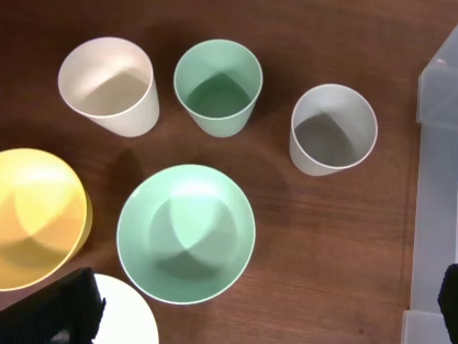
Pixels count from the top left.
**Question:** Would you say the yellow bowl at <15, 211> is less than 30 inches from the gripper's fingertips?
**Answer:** yes

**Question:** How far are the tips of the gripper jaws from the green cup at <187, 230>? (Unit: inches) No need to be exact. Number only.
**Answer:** 11

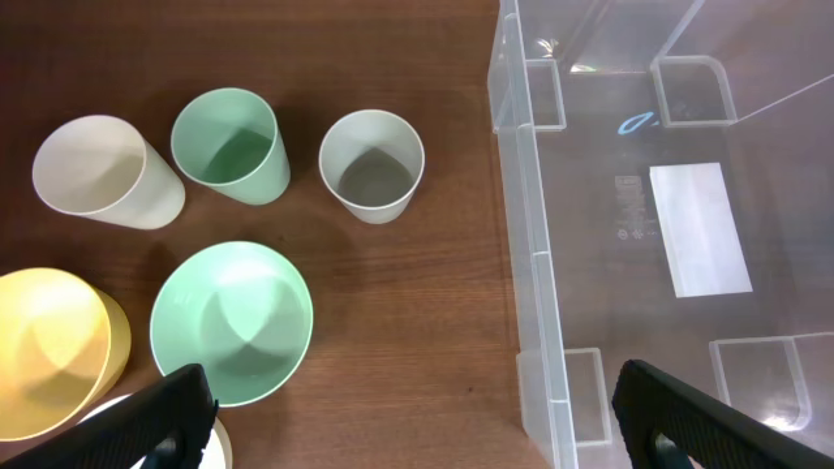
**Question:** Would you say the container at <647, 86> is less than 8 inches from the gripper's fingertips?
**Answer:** no

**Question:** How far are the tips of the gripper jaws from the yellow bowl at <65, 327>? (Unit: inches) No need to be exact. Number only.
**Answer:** 15

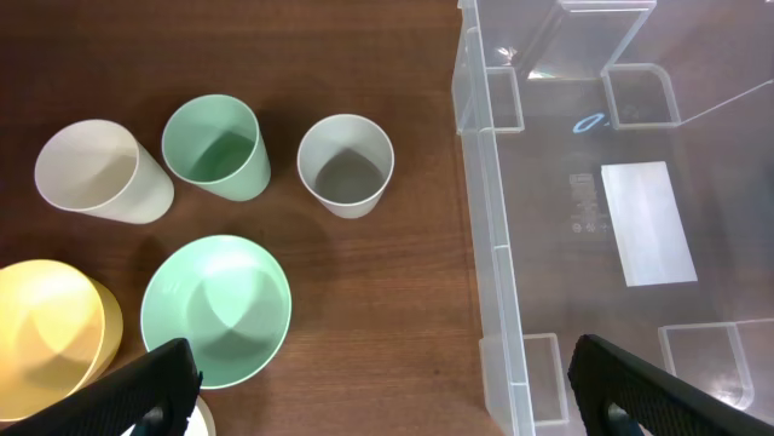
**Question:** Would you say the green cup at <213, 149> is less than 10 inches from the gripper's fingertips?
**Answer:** no

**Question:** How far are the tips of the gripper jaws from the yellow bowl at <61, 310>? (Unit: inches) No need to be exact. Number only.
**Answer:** 15

